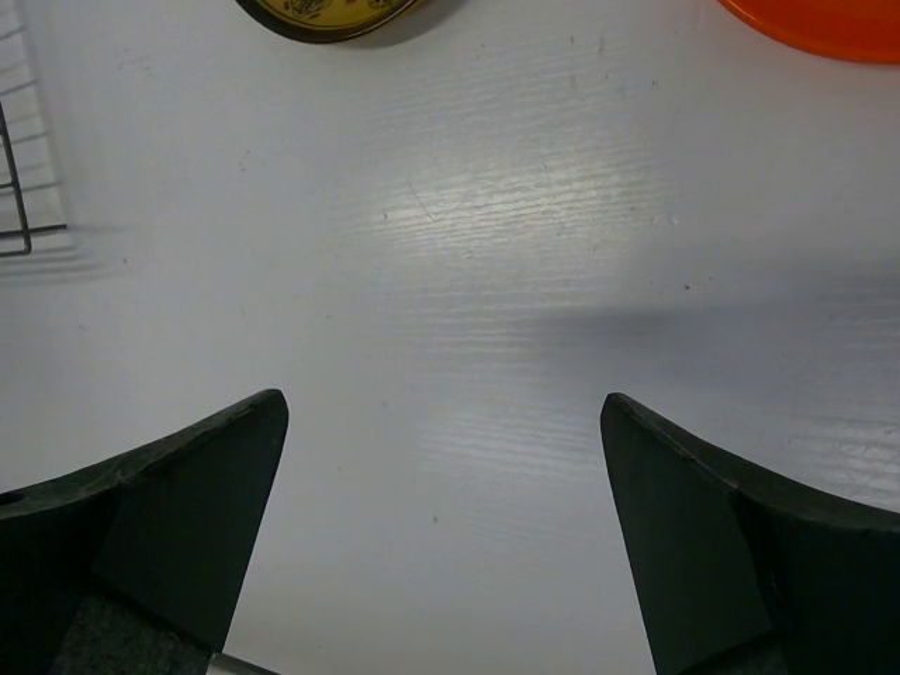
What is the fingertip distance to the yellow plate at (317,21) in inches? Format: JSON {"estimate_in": 7.0}
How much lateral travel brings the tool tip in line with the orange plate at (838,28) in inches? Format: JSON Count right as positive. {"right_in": 4.3}
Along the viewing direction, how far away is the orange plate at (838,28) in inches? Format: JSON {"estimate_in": 6.0}
